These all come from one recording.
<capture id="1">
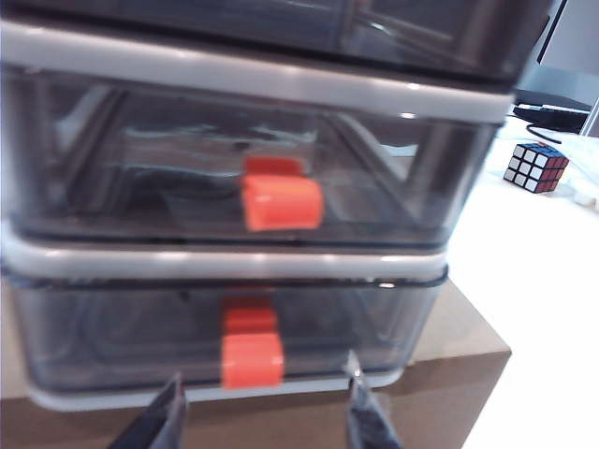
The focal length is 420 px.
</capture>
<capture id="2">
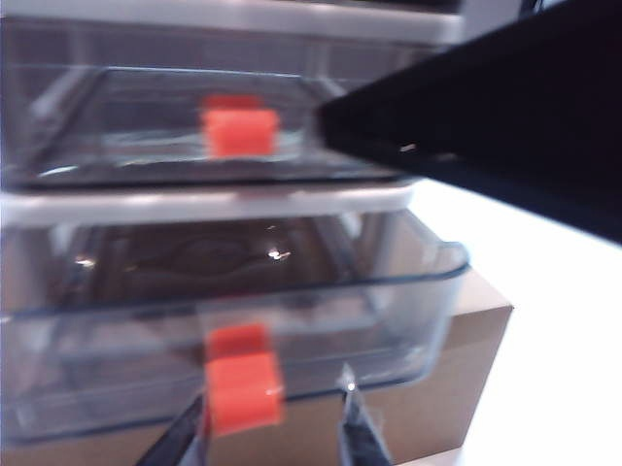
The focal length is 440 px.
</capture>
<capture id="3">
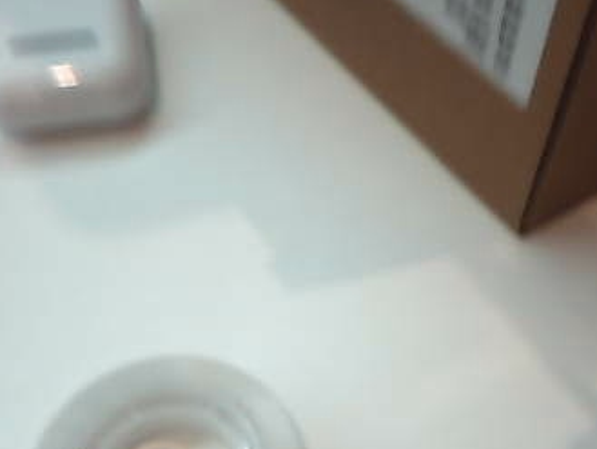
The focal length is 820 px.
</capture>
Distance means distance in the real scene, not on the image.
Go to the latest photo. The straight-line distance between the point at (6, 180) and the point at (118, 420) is 3 inches.
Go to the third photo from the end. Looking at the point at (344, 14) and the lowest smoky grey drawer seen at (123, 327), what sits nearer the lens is the point at (344, 14).
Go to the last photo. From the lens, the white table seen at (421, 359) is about 7 inches away.
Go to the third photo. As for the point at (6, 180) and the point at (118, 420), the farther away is the point at (6, 180).
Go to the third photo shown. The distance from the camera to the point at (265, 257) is 8 inches.
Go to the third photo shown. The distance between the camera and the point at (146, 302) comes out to 7 inches.
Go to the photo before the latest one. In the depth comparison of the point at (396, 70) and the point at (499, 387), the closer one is the point at (396, 70).
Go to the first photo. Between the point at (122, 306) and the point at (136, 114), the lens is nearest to the point at (136, 114).
